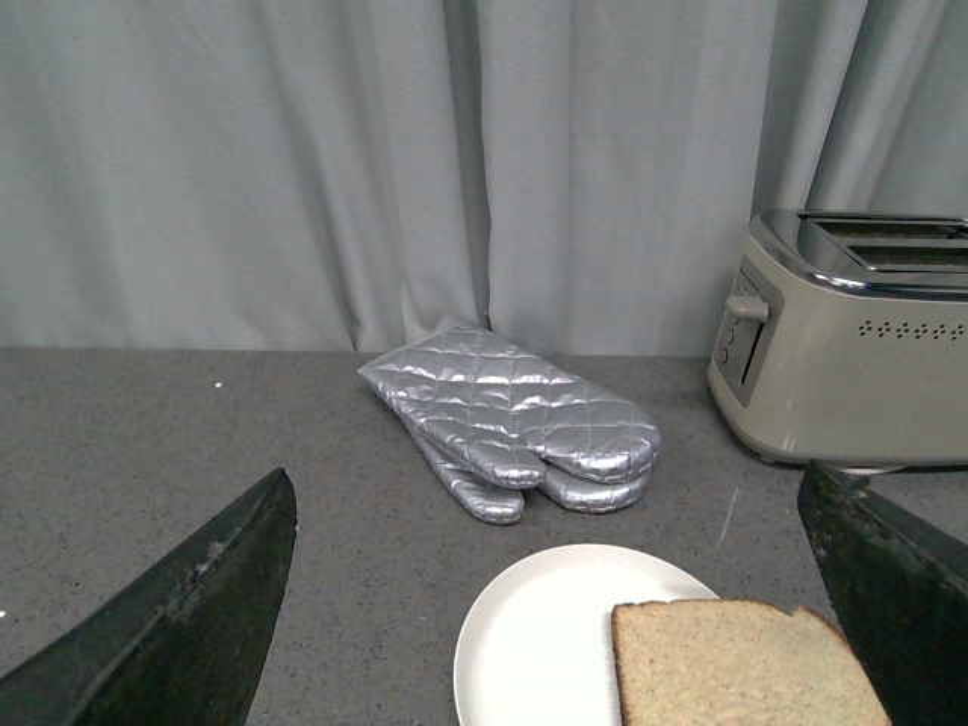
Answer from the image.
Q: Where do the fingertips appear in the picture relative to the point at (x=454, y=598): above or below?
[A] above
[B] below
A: [A]
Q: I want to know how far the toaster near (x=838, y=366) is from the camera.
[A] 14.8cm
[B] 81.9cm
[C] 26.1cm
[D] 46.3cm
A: [D]
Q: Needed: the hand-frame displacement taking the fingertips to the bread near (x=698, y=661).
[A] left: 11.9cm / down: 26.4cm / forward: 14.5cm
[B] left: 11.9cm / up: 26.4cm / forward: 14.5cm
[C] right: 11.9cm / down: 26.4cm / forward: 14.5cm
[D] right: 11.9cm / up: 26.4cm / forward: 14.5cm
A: [C]
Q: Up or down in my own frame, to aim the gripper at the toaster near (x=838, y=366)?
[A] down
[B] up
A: [A]
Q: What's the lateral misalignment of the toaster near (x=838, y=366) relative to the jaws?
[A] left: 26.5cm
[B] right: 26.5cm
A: [B]
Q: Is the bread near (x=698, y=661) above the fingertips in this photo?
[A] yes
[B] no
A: [B]
